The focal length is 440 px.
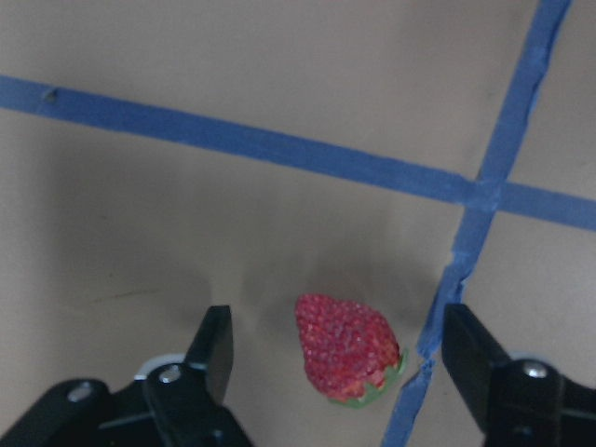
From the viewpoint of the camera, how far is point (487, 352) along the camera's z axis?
0.380 ft

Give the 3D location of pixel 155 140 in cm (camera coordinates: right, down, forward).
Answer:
(-4.6, -2.5, 13.4)

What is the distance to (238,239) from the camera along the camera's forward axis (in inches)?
5.62

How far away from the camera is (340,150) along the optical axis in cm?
13.5

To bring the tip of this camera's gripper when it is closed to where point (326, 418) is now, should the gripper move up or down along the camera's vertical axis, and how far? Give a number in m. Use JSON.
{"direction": "down", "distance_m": 0.035}

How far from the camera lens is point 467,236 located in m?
0.142

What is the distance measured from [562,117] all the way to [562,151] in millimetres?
10

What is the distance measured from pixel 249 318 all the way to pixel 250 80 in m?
0.079

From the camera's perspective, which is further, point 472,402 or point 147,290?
point 147,290

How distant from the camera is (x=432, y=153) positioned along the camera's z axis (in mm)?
135

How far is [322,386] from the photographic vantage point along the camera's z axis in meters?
0.129

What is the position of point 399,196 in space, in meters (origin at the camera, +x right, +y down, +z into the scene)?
(0.030, -0.008, 0.139)

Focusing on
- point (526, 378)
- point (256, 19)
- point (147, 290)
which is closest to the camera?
point (526, 378)

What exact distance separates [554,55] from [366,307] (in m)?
0.094

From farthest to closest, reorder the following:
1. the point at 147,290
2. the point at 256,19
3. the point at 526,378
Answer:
1. the point at 147,290
2. the point at 256,19
3. the point at 526,378

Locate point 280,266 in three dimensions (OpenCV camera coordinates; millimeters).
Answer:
(-8, 15, 145)

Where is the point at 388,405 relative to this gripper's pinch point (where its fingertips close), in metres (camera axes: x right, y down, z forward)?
(0.019, 0.029, 0.001)

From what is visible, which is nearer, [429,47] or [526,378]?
[526,378]

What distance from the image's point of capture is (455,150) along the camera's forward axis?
0.441 feet

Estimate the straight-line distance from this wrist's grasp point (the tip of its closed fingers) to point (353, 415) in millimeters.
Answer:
34

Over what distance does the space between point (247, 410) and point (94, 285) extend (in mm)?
71

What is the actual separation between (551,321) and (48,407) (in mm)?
152

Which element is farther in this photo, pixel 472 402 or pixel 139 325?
pixel 139 325

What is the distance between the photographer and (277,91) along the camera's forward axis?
0.426ft

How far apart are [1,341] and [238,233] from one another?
0.096 metres

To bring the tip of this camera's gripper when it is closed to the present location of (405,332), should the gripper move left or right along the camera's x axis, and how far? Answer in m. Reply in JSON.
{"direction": "right", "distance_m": 0.023}

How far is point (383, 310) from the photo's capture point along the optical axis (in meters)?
0.150
